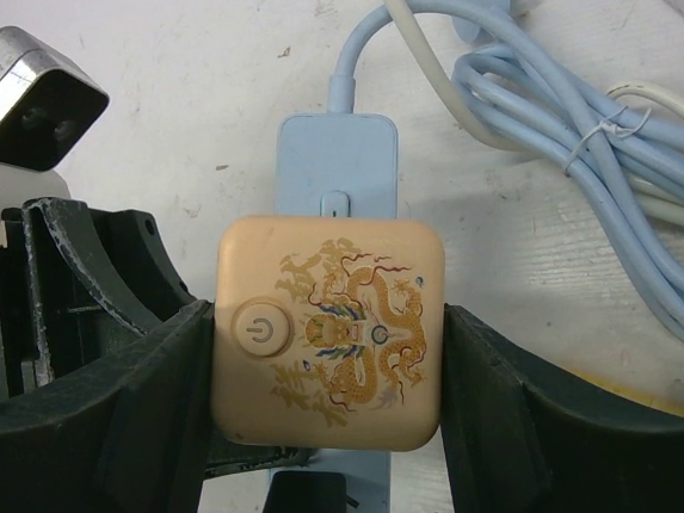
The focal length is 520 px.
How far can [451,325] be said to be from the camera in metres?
0.13

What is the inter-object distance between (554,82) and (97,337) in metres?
0.20

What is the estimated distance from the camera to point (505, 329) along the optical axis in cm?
25.6

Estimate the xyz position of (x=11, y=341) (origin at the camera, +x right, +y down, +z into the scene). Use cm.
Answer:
(-10.9, 2.8, 16.9)

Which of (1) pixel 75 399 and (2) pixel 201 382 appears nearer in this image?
(1) pixel 75 399

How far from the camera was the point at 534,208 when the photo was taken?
0.26m

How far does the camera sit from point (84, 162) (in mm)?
479

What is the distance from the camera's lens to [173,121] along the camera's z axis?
415 mm

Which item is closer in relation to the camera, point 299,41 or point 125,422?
point 125,422

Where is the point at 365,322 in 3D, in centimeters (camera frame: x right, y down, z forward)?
(0.6, 1.5, 12.1)

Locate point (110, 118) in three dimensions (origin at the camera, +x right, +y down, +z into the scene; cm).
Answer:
(-21.0, -12.5, 46.4)

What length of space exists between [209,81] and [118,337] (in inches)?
10.86

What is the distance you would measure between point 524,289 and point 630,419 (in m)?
0.19

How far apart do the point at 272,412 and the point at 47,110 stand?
0.470 ft

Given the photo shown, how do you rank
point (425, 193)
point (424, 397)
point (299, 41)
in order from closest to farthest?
point (424, 397), point (425, 193), point (299, 41)

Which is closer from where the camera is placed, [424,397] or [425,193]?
[424,397]

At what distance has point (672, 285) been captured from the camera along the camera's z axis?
0.636 feet

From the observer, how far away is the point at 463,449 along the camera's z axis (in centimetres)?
11.6

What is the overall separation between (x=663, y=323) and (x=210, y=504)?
0.961ft

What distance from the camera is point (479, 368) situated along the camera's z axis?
0.10 m

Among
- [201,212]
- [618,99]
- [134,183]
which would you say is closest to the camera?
[618,99]

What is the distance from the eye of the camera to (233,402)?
12.0cm
